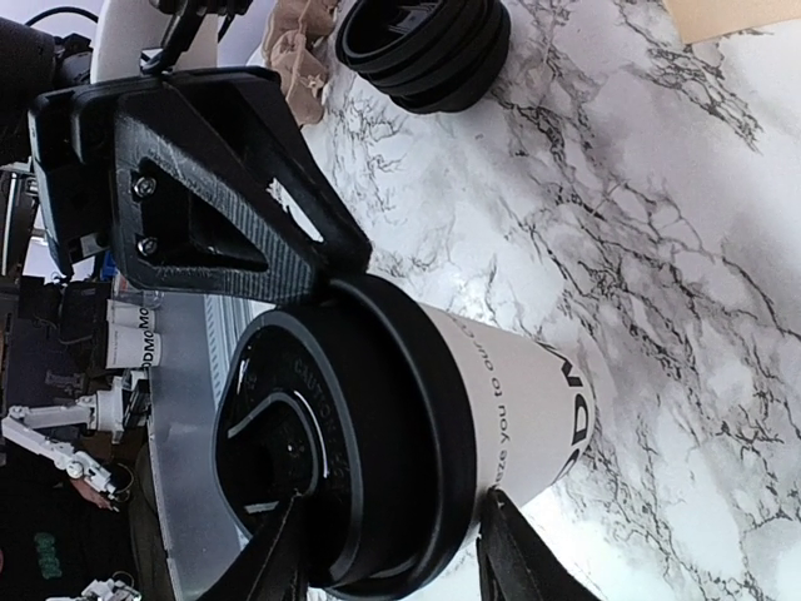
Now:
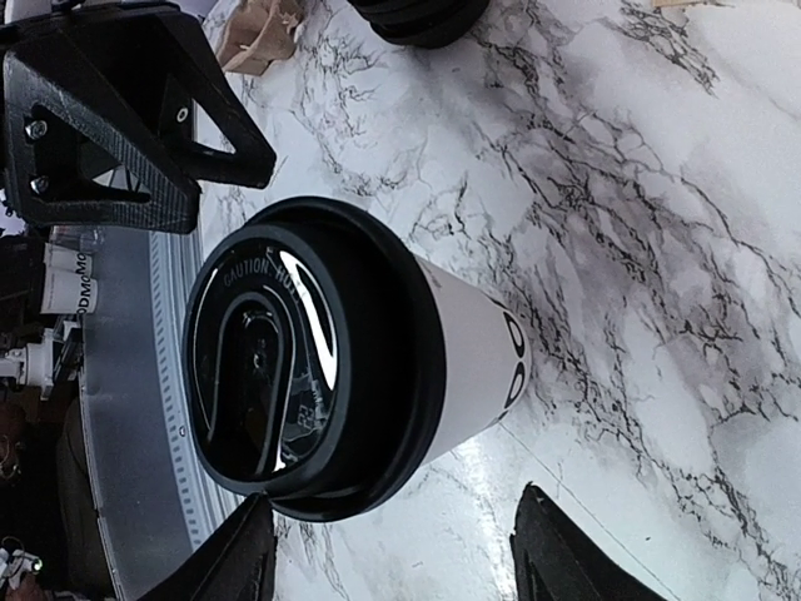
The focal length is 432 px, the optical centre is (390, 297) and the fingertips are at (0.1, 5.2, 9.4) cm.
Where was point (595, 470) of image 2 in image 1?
[622, 568]
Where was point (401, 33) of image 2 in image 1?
[422, 102]
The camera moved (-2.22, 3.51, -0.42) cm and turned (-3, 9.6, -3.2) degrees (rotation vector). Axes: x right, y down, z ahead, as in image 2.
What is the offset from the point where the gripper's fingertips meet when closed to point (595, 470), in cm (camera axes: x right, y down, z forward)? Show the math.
In image 1: (622, 568)
Lens distortion: too large to triangulate
Depth ≈ 16.0 cm
Right of the camera ≈ 8.7 cm
Down from the camera ≈ 7.4 cm
From the fingertips = (right, down, depth) - fingertips = (8.7, 7.4, 16.0) - (0.1, 5.2, 9.4) = (8.6, 2.2, 6.6) cm
Between the fingers? no
